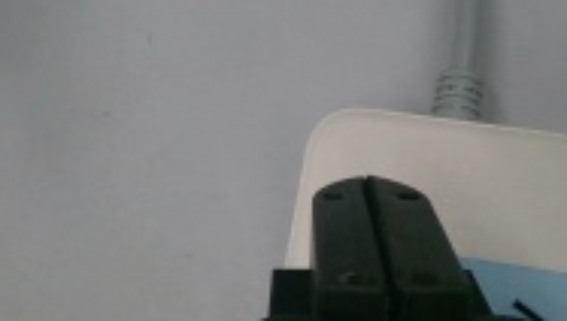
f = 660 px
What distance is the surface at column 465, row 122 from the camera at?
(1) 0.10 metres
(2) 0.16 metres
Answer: 2
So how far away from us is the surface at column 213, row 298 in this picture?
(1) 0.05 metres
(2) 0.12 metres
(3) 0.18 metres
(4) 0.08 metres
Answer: 3
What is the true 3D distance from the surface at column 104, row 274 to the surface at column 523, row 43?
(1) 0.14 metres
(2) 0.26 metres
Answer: 1
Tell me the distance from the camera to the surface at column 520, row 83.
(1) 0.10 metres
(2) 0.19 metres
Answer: 2
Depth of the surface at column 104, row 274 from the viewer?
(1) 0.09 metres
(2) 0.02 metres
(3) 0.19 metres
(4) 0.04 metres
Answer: 3
